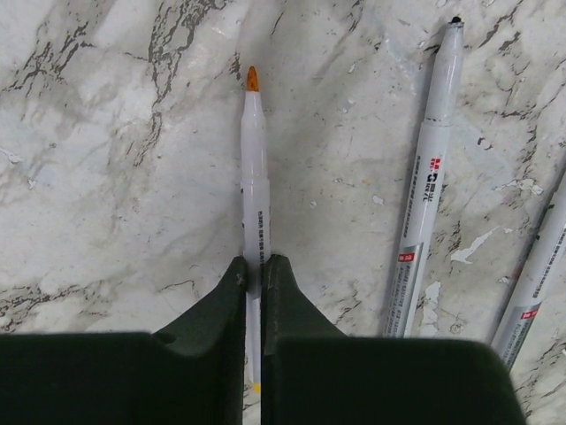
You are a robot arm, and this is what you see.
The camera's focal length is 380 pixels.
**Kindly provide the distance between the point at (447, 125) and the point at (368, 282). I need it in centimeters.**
About 6.8 centimeters, straight-line.

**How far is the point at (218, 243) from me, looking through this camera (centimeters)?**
About 14.7 centimeters from the camera.

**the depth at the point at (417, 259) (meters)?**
The depth is 0.141 meters.

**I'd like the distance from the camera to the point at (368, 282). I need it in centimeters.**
Its depth is about 15.6 centimeters.

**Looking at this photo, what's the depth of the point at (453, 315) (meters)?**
Looks like 0.165 meters.

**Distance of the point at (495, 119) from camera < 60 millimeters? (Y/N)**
N

